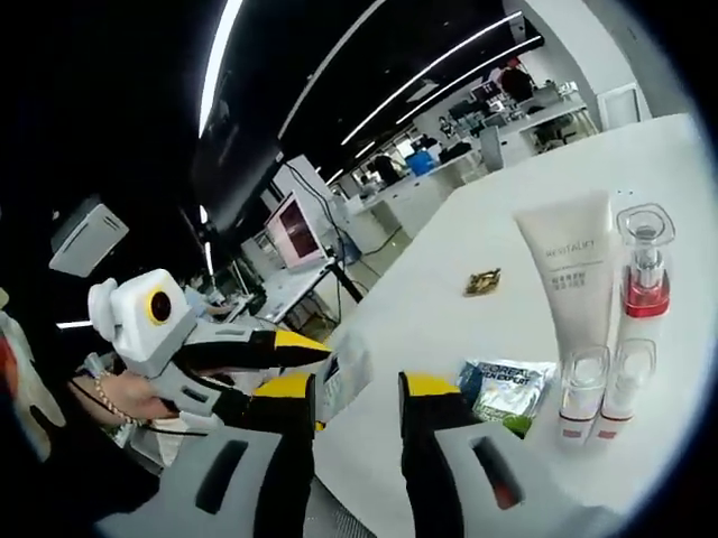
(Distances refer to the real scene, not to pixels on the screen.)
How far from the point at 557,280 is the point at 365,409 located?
303mm

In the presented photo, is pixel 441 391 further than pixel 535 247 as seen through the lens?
No

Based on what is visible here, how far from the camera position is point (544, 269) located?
0.11m

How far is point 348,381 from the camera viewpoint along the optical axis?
0.13 metres

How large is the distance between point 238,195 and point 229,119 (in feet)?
0.86

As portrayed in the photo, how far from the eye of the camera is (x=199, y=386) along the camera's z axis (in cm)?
12.3

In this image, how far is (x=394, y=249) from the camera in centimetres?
339.5

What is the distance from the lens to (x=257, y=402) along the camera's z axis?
0.08m

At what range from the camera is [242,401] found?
0.398 ft

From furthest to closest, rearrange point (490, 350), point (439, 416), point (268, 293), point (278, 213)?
point (268, 293)
point (278, 213)
point (490, 350)
point (439, 416)

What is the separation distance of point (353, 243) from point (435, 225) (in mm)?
3323

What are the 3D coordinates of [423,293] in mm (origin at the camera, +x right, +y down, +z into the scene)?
(143, 50, 488)

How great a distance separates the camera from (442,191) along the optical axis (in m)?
2.48

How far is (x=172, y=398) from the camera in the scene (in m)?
0.11

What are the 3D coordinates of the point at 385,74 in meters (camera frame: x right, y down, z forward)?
(0.532, -3.527, 3.181)

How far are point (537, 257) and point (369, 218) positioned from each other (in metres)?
3.75

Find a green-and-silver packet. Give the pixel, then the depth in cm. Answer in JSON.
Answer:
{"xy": [507, 392], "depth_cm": 18.5}

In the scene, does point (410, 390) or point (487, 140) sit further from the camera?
point (487, 140)
